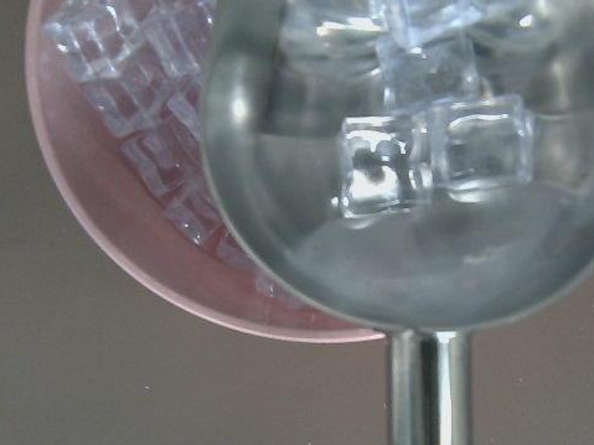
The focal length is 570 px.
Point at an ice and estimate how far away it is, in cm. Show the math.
Location: (96, 34)
Opposite edges: (56, 44), (140, 31)
Size in pixels = sqrt((140 - 56)**2 + (44 - 31)**2) = 85 px
Real size ~ 2.8 cm
Distance from the camera = focal length * real size / size in pixels = 570 * 2.8 / 85 = 18.8 cm
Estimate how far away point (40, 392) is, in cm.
27.4
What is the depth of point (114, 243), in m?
0.183
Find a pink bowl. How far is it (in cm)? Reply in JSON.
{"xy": [104, 192], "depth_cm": 19.9}
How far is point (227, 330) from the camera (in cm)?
27.3
